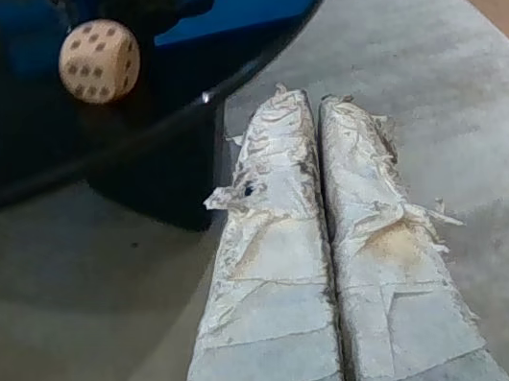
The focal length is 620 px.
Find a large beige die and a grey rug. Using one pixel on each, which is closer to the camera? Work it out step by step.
Large beige die: pixel (98, 60), depth ~ 49.6 cm
Grey rug: pixel (0, 339), depth ~ 83.9 cm
Comparison: 49.6 < 83.9
Answer: large beige die
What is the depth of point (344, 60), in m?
1.212
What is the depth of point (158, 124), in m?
0.499
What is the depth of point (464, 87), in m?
1.135
